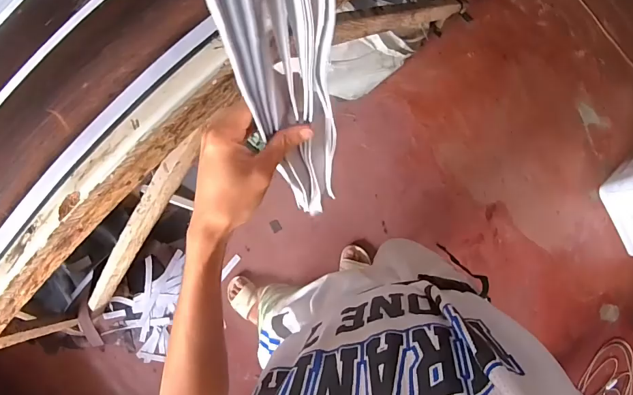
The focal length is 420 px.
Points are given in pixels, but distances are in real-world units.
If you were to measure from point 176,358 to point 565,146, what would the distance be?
1.631 meters

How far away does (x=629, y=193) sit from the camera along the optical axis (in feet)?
3.986

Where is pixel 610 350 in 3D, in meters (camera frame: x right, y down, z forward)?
(1.241, 0.582, 1.336)

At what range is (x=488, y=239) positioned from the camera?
140.6cm

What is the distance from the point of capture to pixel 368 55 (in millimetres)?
1293

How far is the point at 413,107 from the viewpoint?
1.467 meters

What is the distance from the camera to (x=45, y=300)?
1303 mm

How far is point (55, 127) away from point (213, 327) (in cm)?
48.1

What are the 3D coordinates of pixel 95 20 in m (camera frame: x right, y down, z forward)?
(-0.384, -0.328, 0.628)

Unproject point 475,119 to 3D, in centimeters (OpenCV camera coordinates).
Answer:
(58.9, -29.4, 145.6)

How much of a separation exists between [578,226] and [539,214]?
0.663 ft

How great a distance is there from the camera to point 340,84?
1.368 meters

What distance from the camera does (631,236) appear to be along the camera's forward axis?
51.44 inches

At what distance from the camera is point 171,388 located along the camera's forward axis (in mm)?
355

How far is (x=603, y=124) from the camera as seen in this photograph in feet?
4.920

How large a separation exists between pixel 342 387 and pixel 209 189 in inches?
7.51
